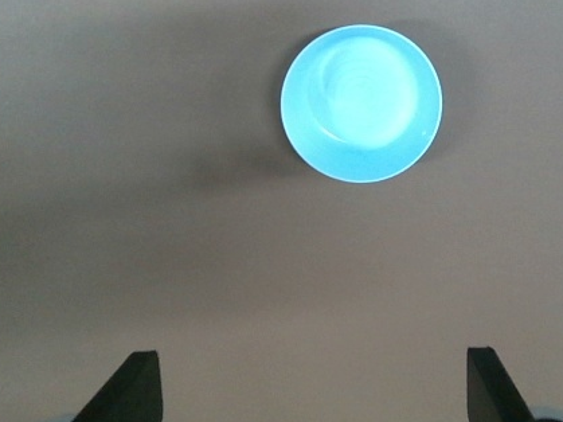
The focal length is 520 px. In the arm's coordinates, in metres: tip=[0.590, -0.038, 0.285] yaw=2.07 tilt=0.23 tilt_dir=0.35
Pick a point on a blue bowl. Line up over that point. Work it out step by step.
Blue bowl: at (362, 104)
Going straight down, the gripper lands at: (343, 123)
Offset right in the picture ≈ 0.015 m
Offset up in the picture ≈ 0.017 m
Picture right, in the arm's axes = (cos(yaw), sin(yaw)) = (cos(2.07), sin(2.07)) = (-0.479, 0.878)
Picture up, in the arm's axes = (-sin(yaw), cos(yaw)) = (-0.878, -0.479)
Move = offset right × picture right + offset up × picture up = 0.015 × (-0.479, 0.878) + 0.017 × (-0.878, -0.479) = (-0.022, 0.005) m
Goal = tip + move = (0.590, -0.038) + (-0.022, 0.005) = (0.568, -0.033) m
Length of the move = √((-0.022)² + 0.005²) = 0.023 m
Lined up before the move (within 0.02 m)? 0.023 ≥ 0.02, so no
